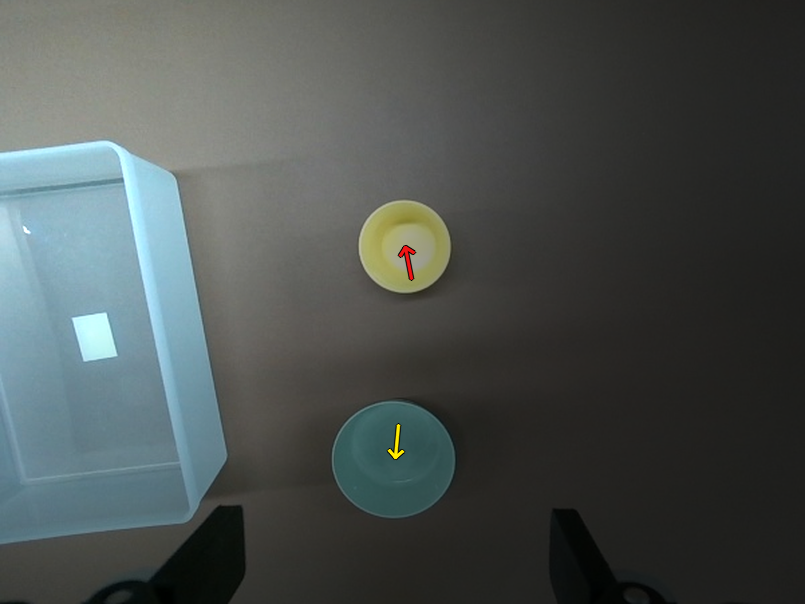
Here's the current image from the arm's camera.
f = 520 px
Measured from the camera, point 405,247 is 0.507 m away.
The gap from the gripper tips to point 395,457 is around 0.396 m.
